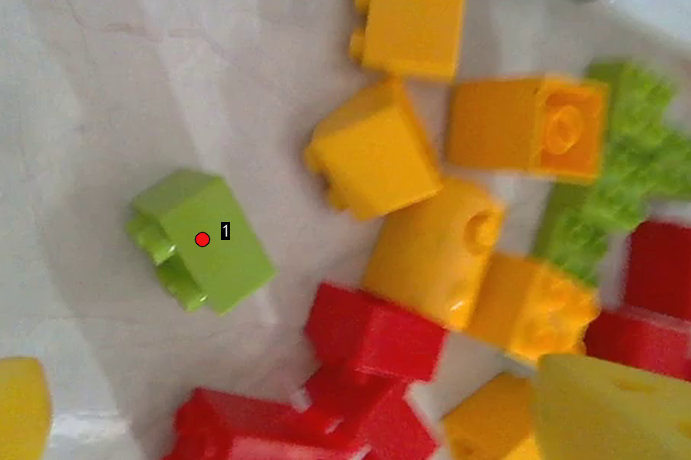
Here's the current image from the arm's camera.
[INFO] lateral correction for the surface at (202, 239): left
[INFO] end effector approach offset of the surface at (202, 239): 5.6 cm
